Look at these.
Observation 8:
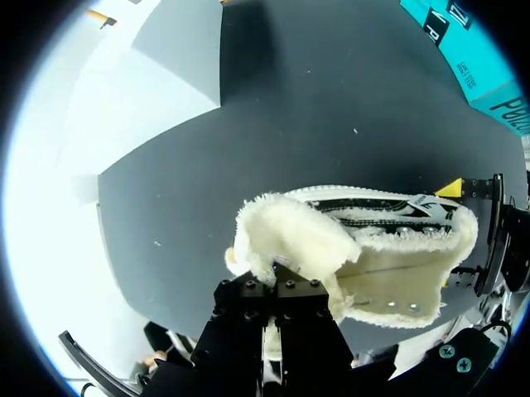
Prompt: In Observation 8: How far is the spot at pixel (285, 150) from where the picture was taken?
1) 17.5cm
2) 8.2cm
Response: 1

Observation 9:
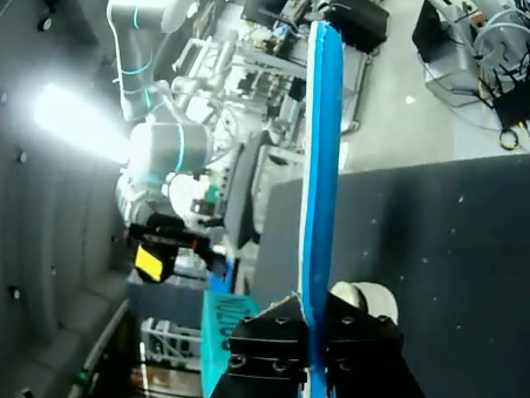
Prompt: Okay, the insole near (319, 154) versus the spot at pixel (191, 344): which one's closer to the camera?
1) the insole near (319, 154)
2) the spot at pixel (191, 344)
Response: 1

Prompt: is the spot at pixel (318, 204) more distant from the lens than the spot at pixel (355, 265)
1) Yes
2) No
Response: 2

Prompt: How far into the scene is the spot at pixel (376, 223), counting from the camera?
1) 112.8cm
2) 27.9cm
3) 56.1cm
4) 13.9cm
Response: 2

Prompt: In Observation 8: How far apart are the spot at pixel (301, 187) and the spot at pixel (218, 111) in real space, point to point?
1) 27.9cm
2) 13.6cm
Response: 2

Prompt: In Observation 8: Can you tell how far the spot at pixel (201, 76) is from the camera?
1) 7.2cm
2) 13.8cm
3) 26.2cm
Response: 2

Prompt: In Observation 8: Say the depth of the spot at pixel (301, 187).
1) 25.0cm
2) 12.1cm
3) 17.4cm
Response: 3

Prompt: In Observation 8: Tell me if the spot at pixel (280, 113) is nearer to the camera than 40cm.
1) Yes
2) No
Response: 1

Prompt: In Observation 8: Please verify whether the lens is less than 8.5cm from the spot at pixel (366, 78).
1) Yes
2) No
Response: 2

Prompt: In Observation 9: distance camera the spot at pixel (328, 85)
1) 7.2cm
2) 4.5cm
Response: 1

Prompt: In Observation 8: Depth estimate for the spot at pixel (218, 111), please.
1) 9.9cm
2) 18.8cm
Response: 2

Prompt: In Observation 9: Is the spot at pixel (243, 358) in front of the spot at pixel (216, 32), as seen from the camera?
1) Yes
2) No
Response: 1

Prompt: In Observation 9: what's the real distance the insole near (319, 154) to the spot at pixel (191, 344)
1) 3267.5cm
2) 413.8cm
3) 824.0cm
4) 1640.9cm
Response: 2

